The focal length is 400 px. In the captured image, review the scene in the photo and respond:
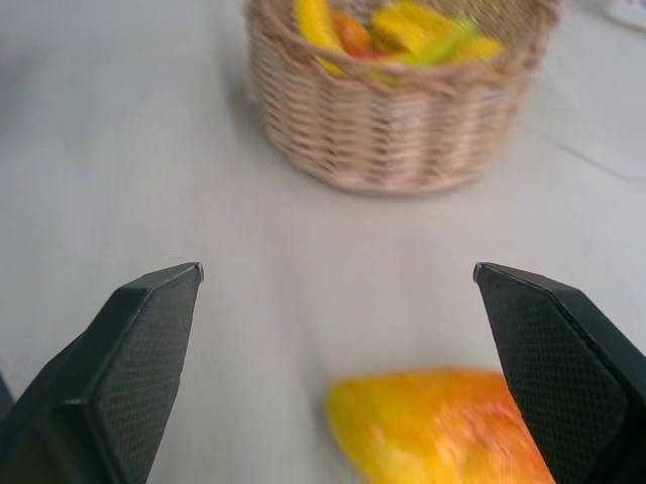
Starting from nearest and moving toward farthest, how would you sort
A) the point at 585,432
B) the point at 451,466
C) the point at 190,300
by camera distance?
the point at 585,432
the point at 190,300
the point at 451,466

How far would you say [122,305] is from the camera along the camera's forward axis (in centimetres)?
7.0

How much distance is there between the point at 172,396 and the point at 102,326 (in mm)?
25

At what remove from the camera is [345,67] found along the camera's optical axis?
215 mm

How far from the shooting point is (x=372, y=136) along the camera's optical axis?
23.8 centimetres

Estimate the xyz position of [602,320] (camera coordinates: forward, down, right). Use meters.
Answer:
(0.068, 0.014, 0.049)

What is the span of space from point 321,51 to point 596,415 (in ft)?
0.68

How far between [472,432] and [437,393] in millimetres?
19

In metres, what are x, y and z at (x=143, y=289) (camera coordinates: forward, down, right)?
(0.074, 0.009, -0.032)

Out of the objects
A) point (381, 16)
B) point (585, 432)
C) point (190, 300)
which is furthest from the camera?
point (381, 16)

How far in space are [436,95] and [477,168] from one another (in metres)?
0.09

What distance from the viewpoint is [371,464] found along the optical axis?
15.7 centimetres

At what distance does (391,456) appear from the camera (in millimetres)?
155

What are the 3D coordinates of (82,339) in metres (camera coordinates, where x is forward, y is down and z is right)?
(0.063, 0.016, -0.037)

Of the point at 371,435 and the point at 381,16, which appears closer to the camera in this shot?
the point at 371,435

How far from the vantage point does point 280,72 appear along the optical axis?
250 millimetres

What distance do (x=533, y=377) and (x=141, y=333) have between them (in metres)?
0.07

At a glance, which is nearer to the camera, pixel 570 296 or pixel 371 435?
pixel 570 296

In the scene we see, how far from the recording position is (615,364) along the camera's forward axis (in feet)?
0.19

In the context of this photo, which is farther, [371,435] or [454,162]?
[454,162]

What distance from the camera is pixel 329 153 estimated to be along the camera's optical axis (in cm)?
25.8

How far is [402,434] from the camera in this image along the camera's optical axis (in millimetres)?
158
